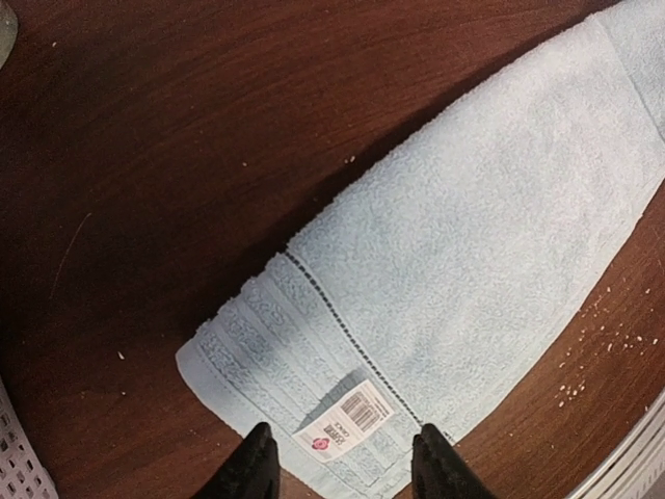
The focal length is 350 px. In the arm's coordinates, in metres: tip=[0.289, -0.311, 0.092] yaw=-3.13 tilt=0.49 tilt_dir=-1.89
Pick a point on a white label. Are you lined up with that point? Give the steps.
White label: pixel (361, 411)
Going straight down, the gripper lands at: (320, 376)
Gap right in the image: about 0.022 m
Gap up in the image: about -0.021 m
Image right, in the arm's axes = (cos(yaw), sin(yaw)) = (cos(-3.13), sin(-3.13)) = (-1.000, -0.012)
Image up, in the arm's axes = (-sin(yaw), cos(yaw)) = (0.012, -1.000)
Move = gap right * image right + gap up * image up = 0.022 * (-1.000, -0.012) + (-0.021) * (0.012, -1.000) = (-0.022, 0.021) m
Goal = tip + move = (0.289, -0.311) + (-0.022, 0.021) = (0.267, -0.290) m
Length of the move = sqrt((-0.022)^2 + 0.021^2) = 0.030 m
Lined up (within 0.02 m)? 0.030 >= 0.02, so no
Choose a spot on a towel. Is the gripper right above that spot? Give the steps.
Towel: pixel (417, 300)
Going straight down, the gripper lands at: (320, 376)
Gap right in the image: about 0.051 m
Gap up in the image: about 0.035 m
Image right, in the arm's axes = (cos(yaw), sin(yaw)) = (cos(-3.13), sin(-3.13)) = (-1.000, -0.012)
Image up, in the arm's axes = (-sin(yaw), cos(yaw)) = (0.012, -1.000)
Move = gap right * image right + gap up * image up = 0.051 * (-1.000, -0.012) + 0.035 * (0.012, -1.000) = (-0.051, -0.036) m
Goal = tip + move = (0.289, -0.311) + (-0.051, -0.036) = (0.238, -0.347) m
Length of the move = sqrt((-0.051)^2 + (-0.036)^2) = 0.062 m
Lined up (within 0.02 m)? 0.062 >= 0.02, so no
